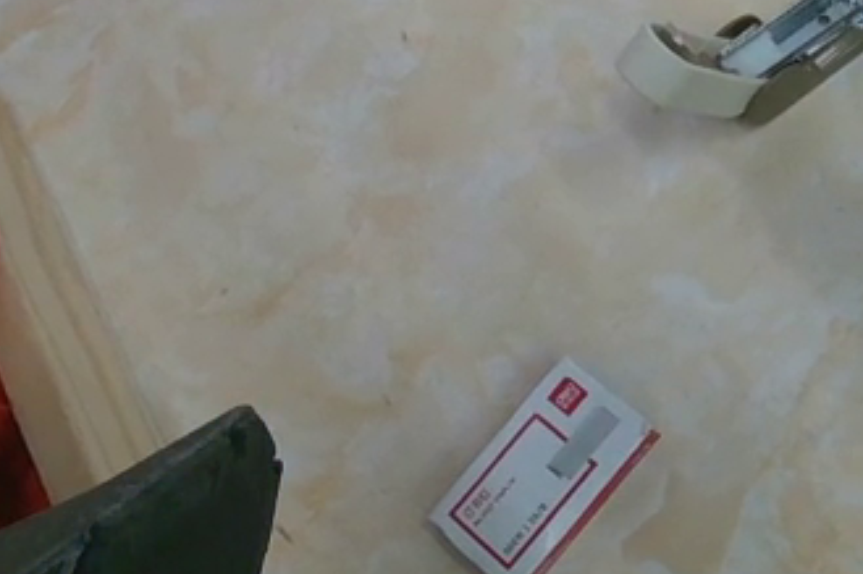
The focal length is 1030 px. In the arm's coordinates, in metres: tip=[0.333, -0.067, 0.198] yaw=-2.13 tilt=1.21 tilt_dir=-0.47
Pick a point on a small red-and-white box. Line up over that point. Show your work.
Small red-and-white box: pixel (570, 446)
Where the gripper would land: (716, 554)
Offset right in the picture ≈ -0.043 m
Offset up in the picture ≈ 0.032 m
Picture right, in the arm's axes = (cos(yaw), sin(yaw)) = (cos(-2.13), sin(-2.13)) = (-0.531, -0.848)
Picture up, in the arm's axes = (-sin(yaw), cos(yaw)) = (0.848, -0.531)
Move = offset right × picture right + offset up × picture up = -0.043 × (-0.531, -0.848) + 0.032 × (0.848, -0.531) = (0.050, 0.019) m
Target = tip + move = (0.333, -0.067) + (0.050, 0.019) = (0.383, -0.048) m
Distance to move = √(0.050² + 0.019²) = 0.053 m
Lined up before moving (within 0.02 m)? 0.053 ≥ 0.02, so no
